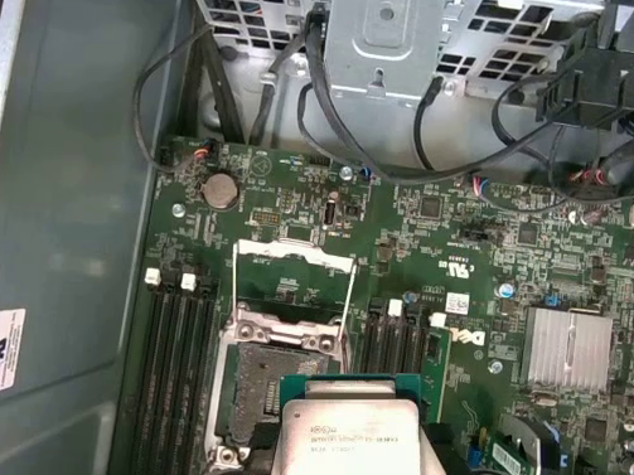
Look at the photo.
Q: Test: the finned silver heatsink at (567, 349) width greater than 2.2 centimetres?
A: yes
